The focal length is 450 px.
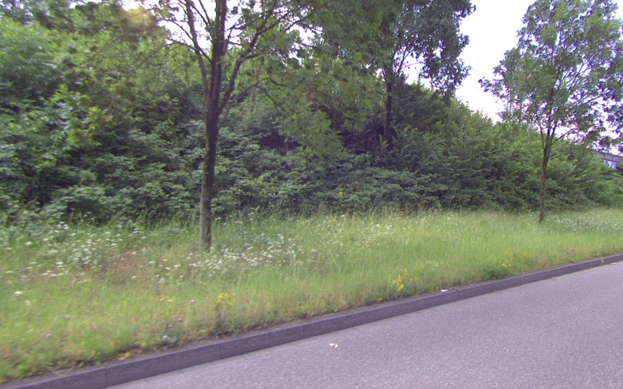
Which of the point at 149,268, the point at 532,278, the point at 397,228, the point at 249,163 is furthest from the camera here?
the point at 249,163

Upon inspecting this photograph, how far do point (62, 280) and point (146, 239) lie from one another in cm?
238

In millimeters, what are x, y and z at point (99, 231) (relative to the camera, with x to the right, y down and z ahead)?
(-4127, 696, 8795)

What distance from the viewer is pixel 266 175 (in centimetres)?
1426

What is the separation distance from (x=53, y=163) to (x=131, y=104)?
12.2 feet

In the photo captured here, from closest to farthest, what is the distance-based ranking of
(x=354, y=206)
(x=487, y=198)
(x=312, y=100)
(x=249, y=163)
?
(x=312, y=100), (x=249, y=163), (x=354, y=206), (x=487, y=198)

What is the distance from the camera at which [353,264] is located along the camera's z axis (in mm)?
8188

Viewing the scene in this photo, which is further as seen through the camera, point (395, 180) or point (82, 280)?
point (395, 180)

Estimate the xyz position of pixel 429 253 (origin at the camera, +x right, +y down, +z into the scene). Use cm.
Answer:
(243, 117, 915)

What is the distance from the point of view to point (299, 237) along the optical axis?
10069mm

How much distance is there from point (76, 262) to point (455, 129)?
62.9ft

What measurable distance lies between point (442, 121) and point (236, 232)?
17382 millimetres

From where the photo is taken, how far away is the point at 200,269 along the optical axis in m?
6.98

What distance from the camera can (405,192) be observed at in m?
16.5

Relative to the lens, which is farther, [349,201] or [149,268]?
[349,201]

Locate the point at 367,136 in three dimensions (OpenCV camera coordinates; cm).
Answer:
(243, -240, 1908)

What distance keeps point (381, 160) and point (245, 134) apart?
6.31 m

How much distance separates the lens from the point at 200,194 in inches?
473

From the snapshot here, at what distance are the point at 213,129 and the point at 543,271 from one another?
11073 mm

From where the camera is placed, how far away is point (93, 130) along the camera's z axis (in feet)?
39.0

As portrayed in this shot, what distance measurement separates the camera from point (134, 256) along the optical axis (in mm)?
7263

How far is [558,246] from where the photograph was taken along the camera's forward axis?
10.4 metres

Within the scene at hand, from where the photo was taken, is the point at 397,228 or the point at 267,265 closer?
the point at 267,265
